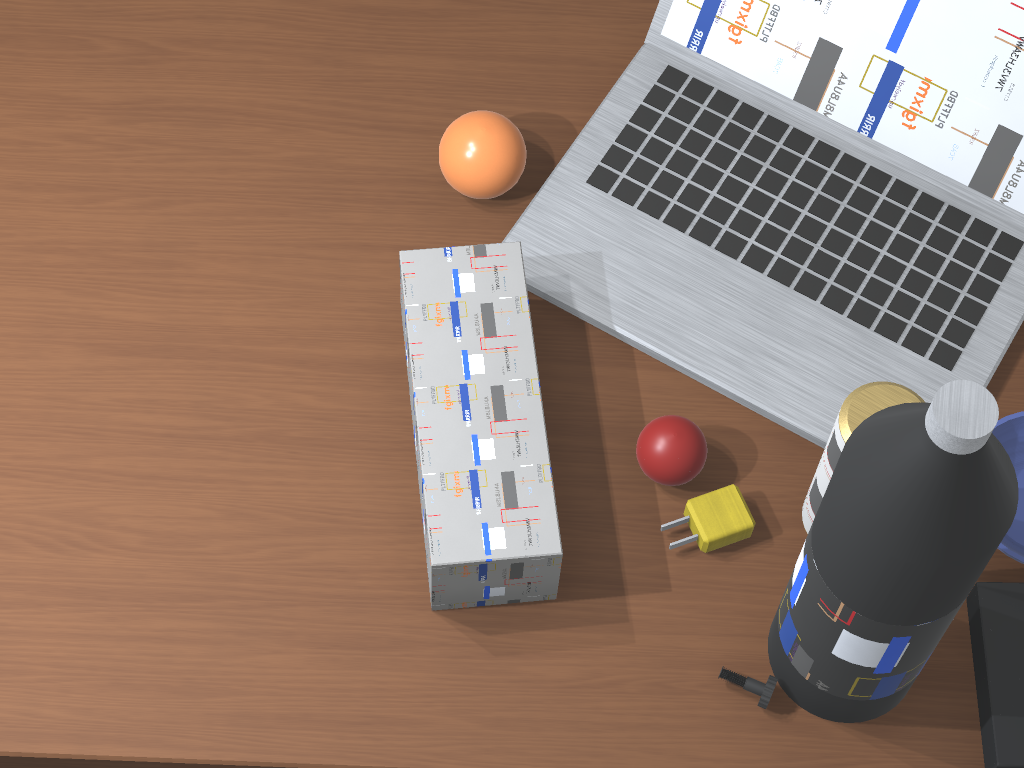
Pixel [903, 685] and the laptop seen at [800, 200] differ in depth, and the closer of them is pixel [903, 685].
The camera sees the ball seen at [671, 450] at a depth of 4.0 feet.
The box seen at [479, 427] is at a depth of 3.9 feet.
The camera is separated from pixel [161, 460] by 4.1 feet.
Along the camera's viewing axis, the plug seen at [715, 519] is 4.0 feet out.
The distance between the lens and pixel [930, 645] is 3.6 feet.
